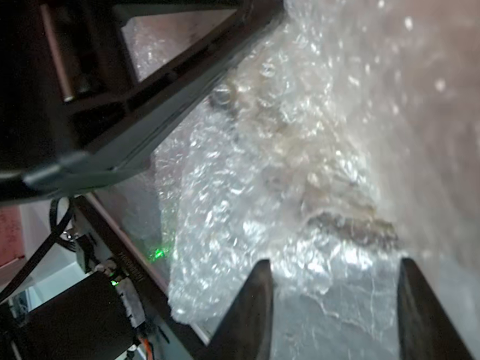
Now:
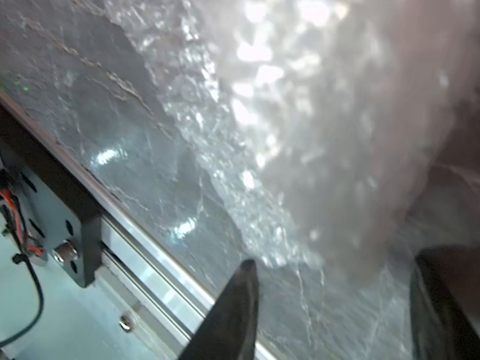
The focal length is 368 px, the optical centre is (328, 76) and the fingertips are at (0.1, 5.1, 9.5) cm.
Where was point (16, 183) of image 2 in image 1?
[153, 334]
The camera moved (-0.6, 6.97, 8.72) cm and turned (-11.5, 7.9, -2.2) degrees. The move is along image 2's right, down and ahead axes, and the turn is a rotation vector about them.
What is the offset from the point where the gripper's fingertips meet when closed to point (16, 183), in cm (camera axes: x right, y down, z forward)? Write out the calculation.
In image 1: (153, 334)
Lens distortion: small
With the camera's turn undone = (153, 334) rotated by (11.5, -7.9, 2.2) degrees = (102, 243)
Parallax in x = 102 - 16 = 86 px
Pixels from centre = 102 - 328 = -226 px
Depth = (focal length × move right - pixels from centre × move ahead) / parallax = (368 × (-0.6) - (-226) × 8.72) / 86 = (-220.8 - (-1970.72)) / 86 = 1749.92 / 86 = 20.3 cm
Right of the camera ≈ -17.3 cm
Down from the camera ≈ 5.5 cm
From the fingertips = (right, down, depth) - fingertips = (-17.3, 5.5, 20.3) - (0.1, 5.1, 9.5) = (-17.4, 0.4, 10.8) cm
Would the fingertips close on that exact spot? no
